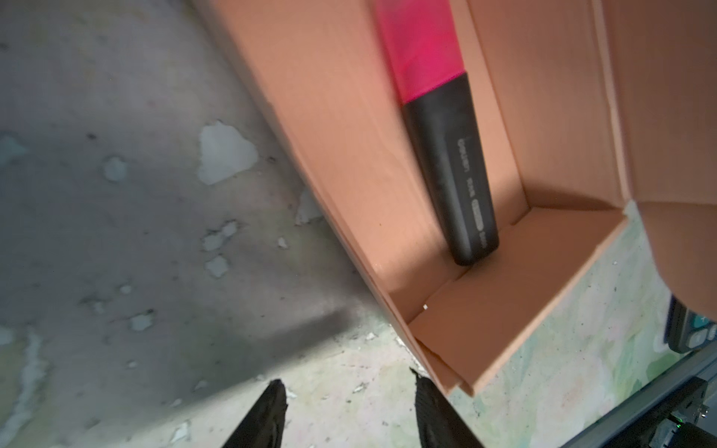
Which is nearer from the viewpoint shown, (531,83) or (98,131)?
(98,131)

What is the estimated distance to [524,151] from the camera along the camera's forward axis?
12.7 centimetres

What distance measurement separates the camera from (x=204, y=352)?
0.10 meters

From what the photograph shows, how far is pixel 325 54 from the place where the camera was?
90 mm

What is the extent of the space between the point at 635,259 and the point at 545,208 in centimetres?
14.6

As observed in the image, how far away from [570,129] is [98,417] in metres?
0.21

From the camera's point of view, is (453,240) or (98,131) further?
(453,240)

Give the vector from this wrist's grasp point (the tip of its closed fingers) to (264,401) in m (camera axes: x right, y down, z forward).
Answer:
(-0.028, -0.002, -0.014)

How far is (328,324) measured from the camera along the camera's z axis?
113 mm

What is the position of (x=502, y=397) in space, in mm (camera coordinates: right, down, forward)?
(105, 101, 173)

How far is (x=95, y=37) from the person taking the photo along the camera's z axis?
2.75 inches

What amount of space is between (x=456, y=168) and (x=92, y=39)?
122 mm

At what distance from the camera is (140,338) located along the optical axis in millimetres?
88

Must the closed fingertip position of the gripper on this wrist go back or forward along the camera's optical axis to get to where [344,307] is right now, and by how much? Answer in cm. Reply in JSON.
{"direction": "forward", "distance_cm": 1.9}

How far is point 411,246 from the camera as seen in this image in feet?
0.39

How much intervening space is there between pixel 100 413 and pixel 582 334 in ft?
0.95

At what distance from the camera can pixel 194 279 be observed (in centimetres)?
9.0

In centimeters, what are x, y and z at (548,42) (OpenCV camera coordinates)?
(7.7, -7.2, 9.8)

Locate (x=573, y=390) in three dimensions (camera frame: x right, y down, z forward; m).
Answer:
(0.186, 0.117, 0.209)

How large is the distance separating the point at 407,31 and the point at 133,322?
133mm

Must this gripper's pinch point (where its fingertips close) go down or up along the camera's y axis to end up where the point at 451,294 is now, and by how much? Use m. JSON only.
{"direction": "up", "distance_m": 0.025}

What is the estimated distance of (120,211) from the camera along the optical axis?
0.08 meters

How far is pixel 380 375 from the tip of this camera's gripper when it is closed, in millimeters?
40

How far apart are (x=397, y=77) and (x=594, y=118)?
0.269 feet

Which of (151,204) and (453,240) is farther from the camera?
(453,240)
